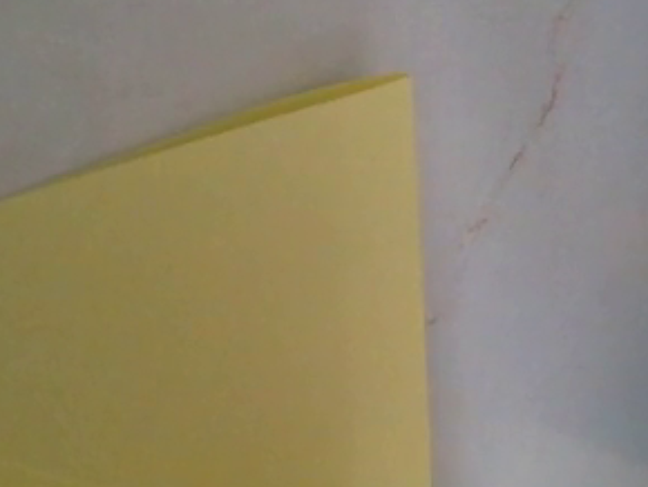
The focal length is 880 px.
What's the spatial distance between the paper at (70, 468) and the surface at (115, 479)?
about 0.4 cm
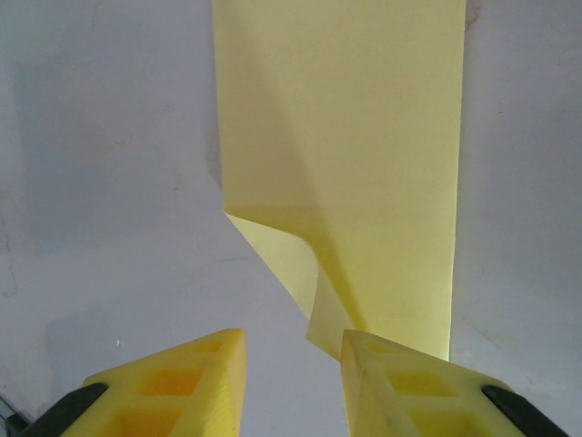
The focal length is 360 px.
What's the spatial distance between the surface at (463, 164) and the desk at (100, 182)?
about 20.2 cm
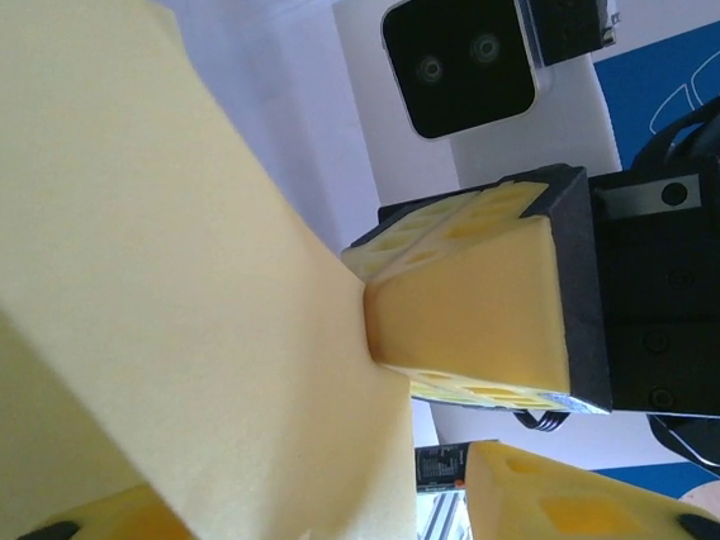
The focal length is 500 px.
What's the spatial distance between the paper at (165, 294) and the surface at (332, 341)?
about 3.0 cm
